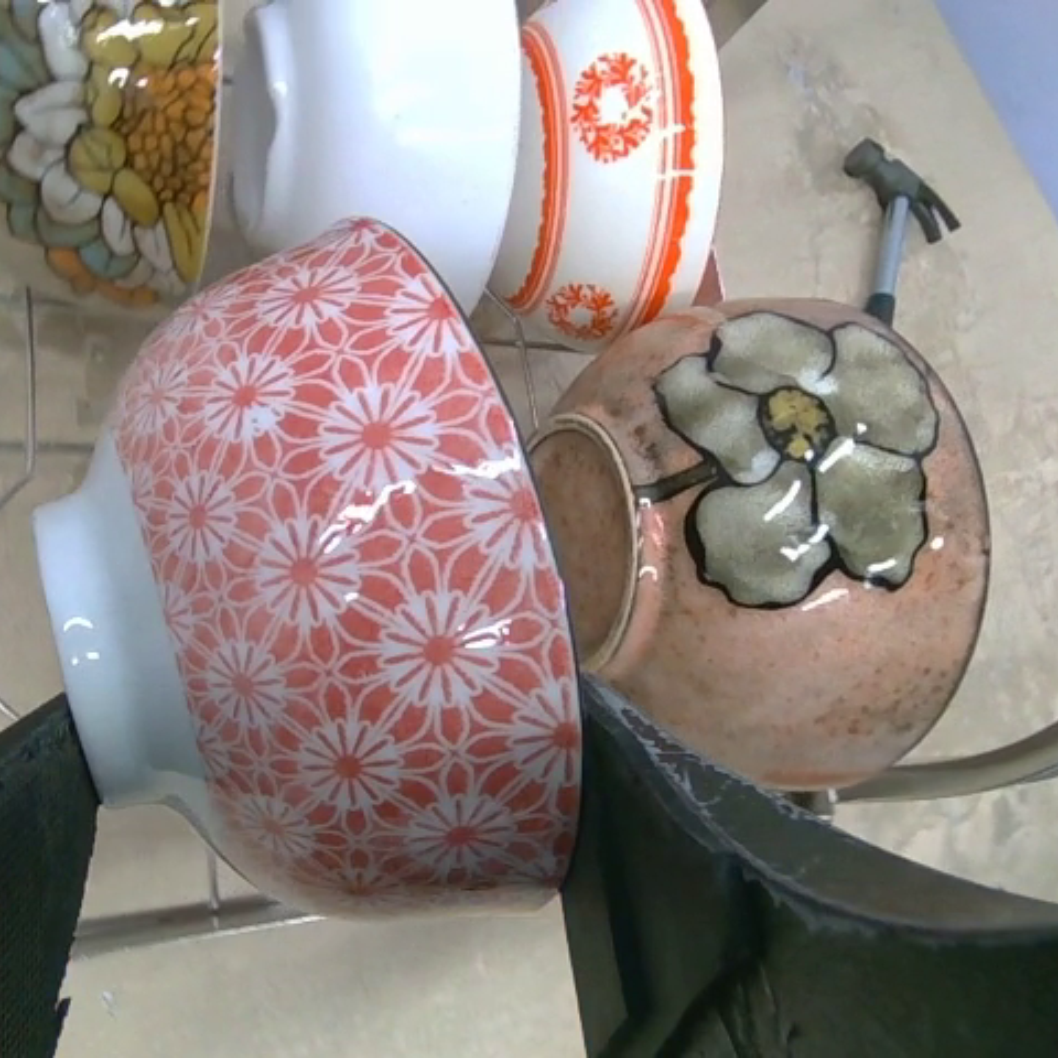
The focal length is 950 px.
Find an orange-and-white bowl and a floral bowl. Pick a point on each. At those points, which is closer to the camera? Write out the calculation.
Orange-and-white bowl: pixel (605, 247), depth ≈ 25.4 cm
Floral bowl: pixel (754, 457), depth ≈ 19.7 cm
Comparison: 19.7 < 25.4
Closer: floral bowl
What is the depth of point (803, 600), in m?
0.193
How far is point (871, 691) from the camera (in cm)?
19.9
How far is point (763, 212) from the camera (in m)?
0.447
